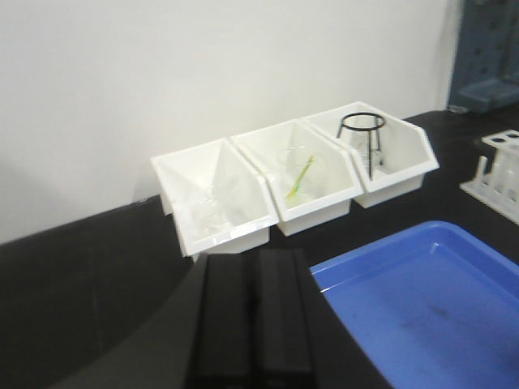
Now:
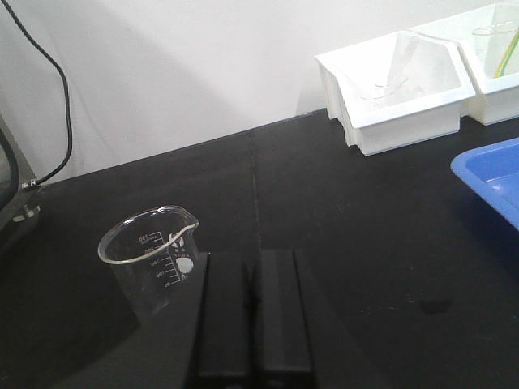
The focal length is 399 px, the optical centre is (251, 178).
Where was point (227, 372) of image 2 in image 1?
on the gripper
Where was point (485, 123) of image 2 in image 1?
[286, 235]
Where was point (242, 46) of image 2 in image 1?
[74, 144]
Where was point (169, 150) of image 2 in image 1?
out of view
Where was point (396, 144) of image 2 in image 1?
hidden
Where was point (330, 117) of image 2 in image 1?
[165, 212]
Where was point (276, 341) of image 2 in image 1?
on the gripper
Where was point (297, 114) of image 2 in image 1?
[133, 201]
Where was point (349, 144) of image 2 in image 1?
[183, 253]
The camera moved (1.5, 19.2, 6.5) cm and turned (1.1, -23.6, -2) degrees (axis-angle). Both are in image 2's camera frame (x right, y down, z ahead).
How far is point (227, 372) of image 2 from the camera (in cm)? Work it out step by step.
Same point in image 1: it moves with the camera, so can't triangulate
Depth by eye ≈ 7.1 cm
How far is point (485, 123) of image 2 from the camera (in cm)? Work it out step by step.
Same point in image 1: (286, 235)
Lens distortion: small
With the camera's turn undone = (286, 235) rotated by (-1.1, 23.6, 2) degrees = (466, 256)
Shift in y = 256 - 123 = 133 px
Pixels from centre = 256 - 178 = 78 px
Depth = (focal length × move down - pixels from centre × move ahead) / shift = (399 × 19.2 - 78 × 6.5) / 133 = (7660.8 - 507) / 133 = 7153.8 / 133 = 53.8 cm
